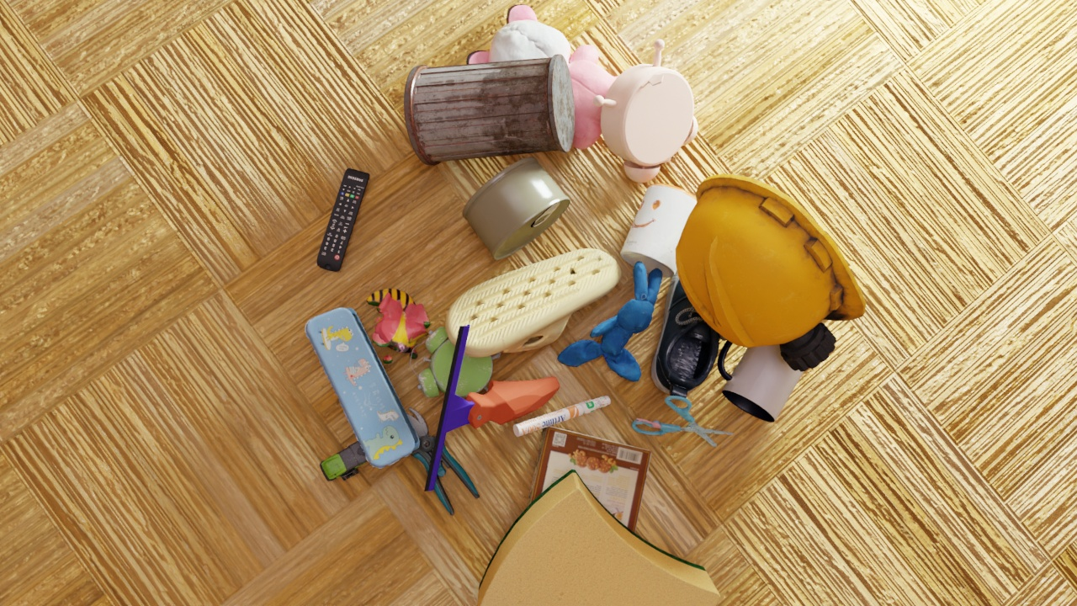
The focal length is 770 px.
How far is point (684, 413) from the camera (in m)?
1.012
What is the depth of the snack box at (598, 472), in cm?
101.5
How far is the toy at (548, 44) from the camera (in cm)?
108.0
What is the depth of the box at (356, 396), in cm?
98.2
